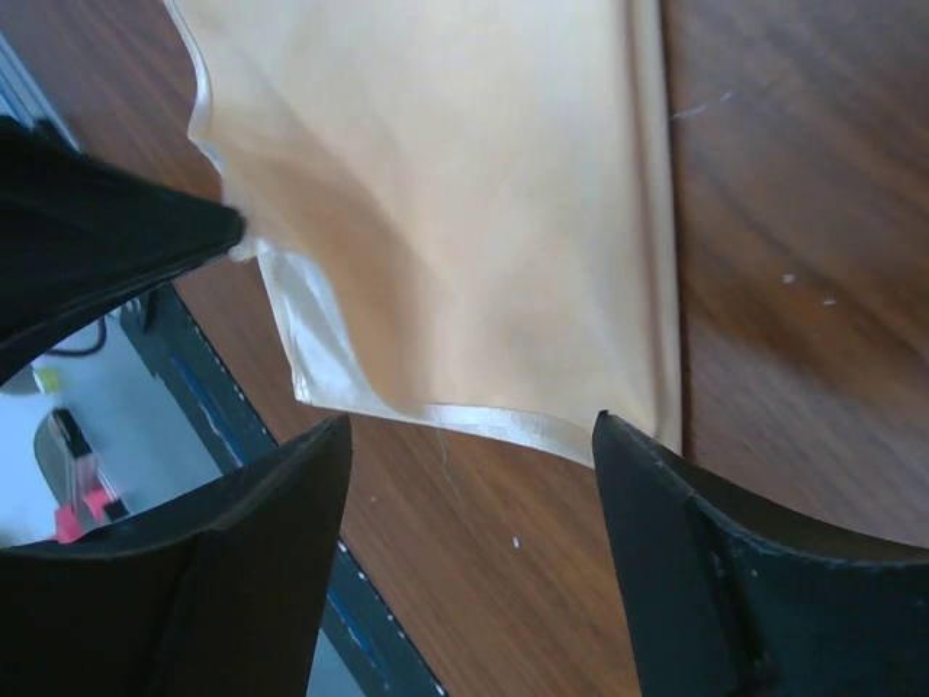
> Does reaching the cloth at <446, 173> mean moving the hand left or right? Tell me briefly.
Horizontally, the cloth at <446, 173> is offset from the gripper to the left.
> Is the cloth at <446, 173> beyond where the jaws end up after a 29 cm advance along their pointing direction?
no
